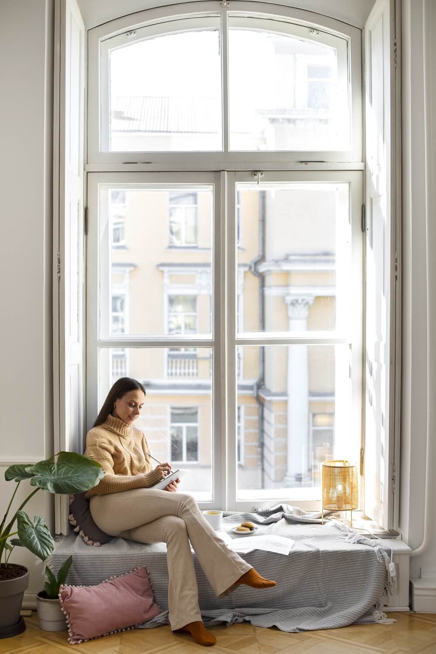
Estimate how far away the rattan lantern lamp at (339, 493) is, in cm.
326.0
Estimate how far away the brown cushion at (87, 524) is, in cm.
306.6
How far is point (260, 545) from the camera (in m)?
2.980
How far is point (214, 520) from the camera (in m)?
3.195
